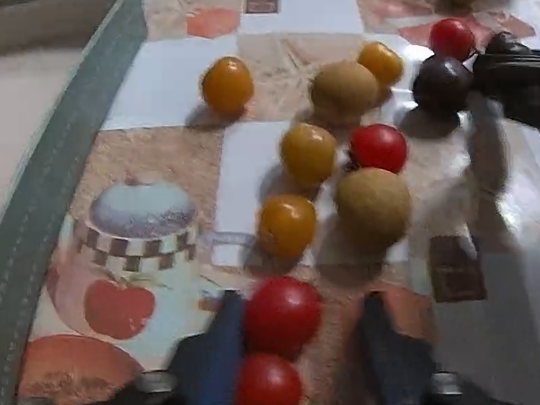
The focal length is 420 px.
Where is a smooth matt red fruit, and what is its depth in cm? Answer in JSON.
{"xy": [376, 146], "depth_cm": 14.4}
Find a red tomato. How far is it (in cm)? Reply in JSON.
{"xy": [270, 386], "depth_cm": 9.8}
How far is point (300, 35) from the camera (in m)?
0.205
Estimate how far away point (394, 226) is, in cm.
12.7
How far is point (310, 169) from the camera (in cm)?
14.2
